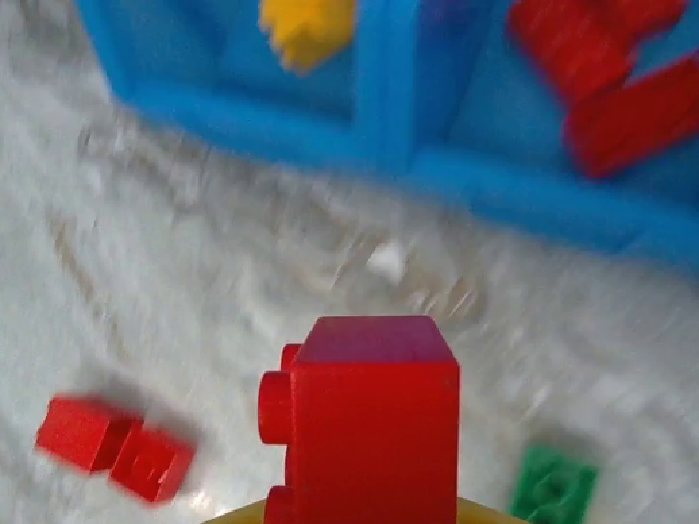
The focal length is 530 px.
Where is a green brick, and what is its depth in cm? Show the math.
Location: (553, 492)
Opposite edges: (518, 479), (589, 501)
Size in pixels = √((589 − 518)² + (501 − 479)²) = 74 px
Physical size ≈ 3.1 cm
Depth = focal length × physical size ÷ size in pixels = 530 × 3.1 ÷ 74 = 22.2 cm
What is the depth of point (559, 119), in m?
0.273
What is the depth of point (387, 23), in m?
0.187
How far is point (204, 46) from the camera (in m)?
0.325
